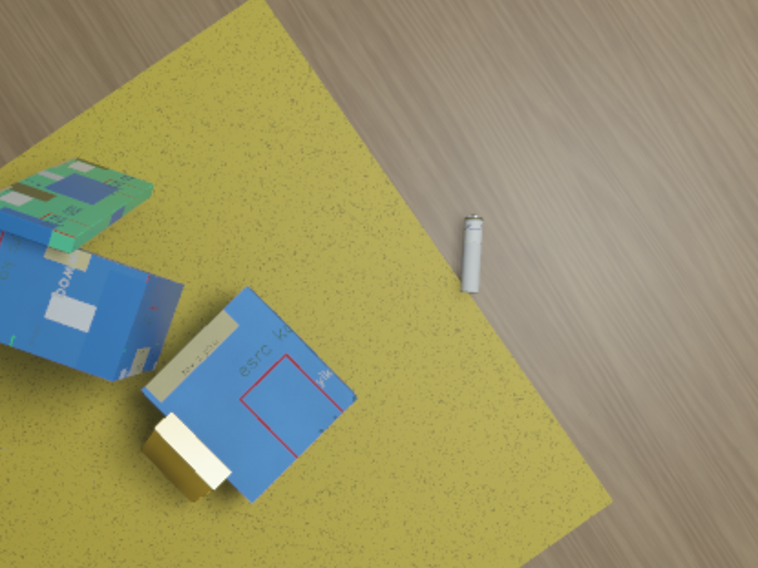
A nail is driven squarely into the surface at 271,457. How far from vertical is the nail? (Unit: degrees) 0 deg
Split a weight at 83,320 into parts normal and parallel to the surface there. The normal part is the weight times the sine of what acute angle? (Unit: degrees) 90 deg
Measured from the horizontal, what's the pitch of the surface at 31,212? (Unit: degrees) 72 deg
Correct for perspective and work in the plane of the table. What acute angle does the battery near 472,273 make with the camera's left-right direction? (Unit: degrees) 87 deg
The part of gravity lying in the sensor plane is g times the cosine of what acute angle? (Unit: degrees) 86 deg
